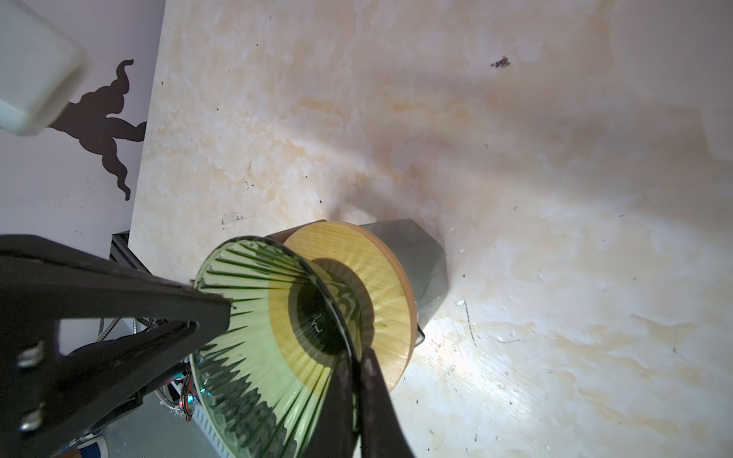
Along the camera's viewing axis, the spot at pixel <638, 305> is 16.4 cm out.
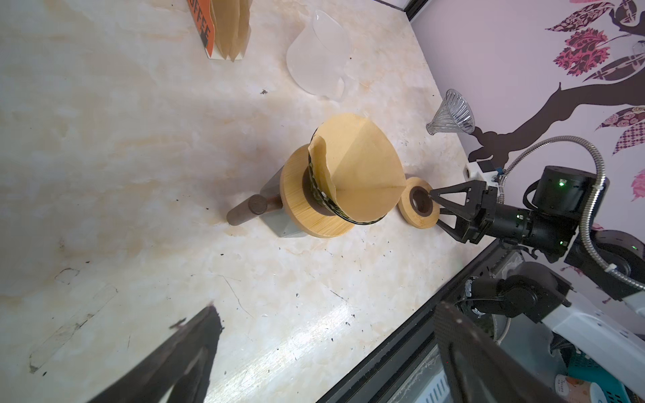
Along the camera's viewing axis, the spot at pixel <355, 303> is 34.6 cm out.
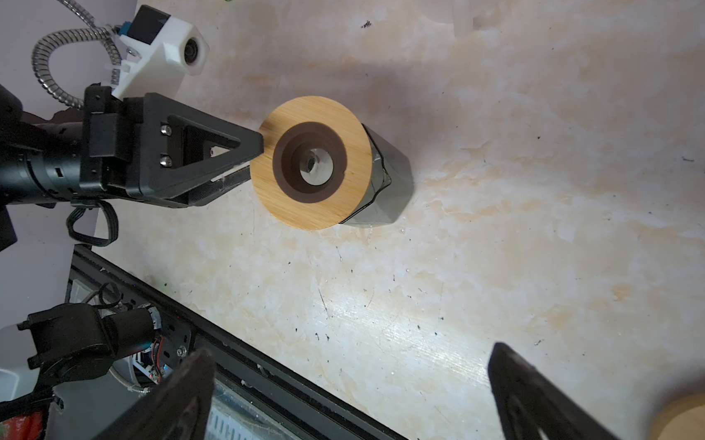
Along the camera's viewing axis, the spot at pixel <317, 189> is 20.9 cm out.
